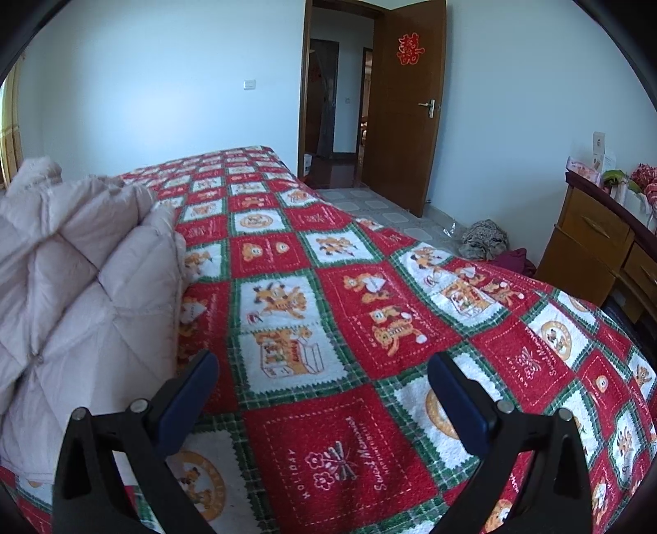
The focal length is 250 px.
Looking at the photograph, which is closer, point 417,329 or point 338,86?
point 417,329

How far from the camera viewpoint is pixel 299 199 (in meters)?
0.463

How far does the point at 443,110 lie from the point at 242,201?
187.3 cm

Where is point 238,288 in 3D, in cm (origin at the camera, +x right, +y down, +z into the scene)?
(-8.7, 0.8, 25.4)

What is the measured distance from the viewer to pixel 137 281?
0.149 metres

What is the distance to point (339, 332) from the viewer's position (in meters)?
0.212

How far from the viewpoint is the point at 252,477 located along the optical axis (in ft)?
0.374

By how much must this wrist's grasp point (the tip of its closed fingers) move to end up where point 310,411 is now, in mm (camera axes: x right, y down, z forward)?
(-9, 53, 25)

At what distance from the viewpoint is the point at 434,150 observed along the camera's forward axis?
63.15 inches

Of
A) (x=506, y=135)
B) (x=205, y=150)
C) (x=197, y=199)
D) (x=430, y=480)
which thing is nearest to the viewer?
(x=430, y=480)

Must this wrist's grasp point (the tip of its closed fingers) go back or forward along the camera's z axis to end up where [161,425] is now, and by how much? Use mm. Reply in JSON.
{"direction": "back", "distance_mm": 74}

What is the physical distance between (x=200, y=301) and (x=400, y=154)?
2.208 meters

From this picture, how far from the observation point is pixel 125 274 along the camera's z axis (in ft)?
0.483

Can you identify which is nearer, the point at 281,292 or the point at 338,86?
the point at 281,292

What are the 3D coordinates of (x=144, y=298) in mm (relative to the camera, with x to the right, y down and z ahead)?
(-124, 13, 145)

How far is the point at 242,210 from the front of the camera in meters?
0.413

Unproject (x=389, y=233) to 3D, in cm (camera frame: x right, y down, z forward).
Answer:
(10.1, -6.9, 36.2)

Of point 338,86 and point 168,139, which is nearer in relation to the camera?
point 168,139

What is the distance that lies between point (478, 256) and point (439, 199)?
0.678 m

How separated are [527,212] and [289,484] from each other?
167.9 cm

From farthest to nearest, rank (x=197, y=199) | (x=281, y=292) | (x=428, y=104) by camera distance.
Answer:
(x=428, y=104) > (x=197, y=199) > (x=281, y=292)

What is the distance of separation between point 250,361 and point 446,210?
1.960 m

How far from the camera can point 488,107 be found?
42.25 inches

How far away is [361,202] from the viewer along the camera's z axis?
2.180 m

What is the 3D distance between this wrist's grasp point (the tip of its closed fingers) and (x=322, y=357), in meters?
0.067

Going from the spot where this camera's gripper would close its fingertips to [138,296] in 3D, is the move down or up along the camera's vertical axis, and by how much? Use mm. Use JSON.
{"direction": "up", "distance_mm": 25}

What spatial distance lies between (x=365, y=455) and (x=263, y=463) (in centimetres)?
6.3
